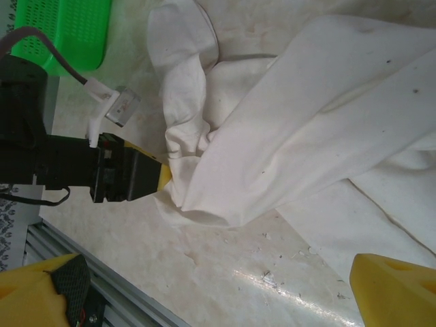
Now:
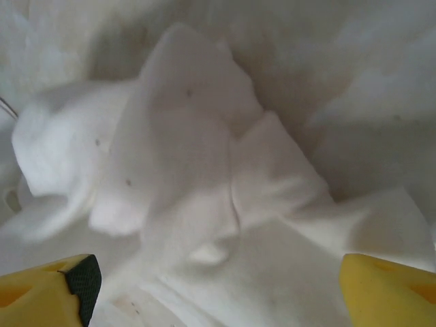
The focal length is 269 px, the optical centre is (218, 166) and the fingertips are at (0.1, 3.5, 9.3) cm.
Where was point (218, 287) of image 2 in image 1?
[416, 181]
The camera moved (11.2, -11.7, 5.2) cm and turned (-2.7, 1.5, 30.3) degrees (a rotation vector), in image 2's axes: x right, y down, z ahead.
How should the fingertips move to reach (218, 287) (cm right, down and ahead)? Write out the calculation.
Match in image 1: (416, 181)
Lens distortion: small
Corrected for the turn = (416, 181) rotated by (2.7, -1.5, -30.3) degrees = (385, 70)
Disparity in y = 70 - 287 = -217 px
Pixels from centre = 70 - 166 = -96 px
Depth = (focal length * move down - pixels from centre * move ahead) / disparity = (269 * (-11.7) - (-96) * 5.2) / (-217) = (-3147.3 - (-499.2)) / (-217) = -2648.1 / (-217) = 12.2 cm
Right of the camera = (x - centre x) * depth / focal length = (218 - 218) * 12.2 / 269 = 0.0 cm
Down from the camera = (y - centre y) * depth / focal length = (287 - 166) * 12.2 / 269 = 5.5 cm
From the fingertips = (right, down, depth) - fingertips = (0.0, 5.5, 12.2) - (0.1, 3.5, 9.3) = (-0.1, 2.0, 2.9) cm
Between the fingers? no
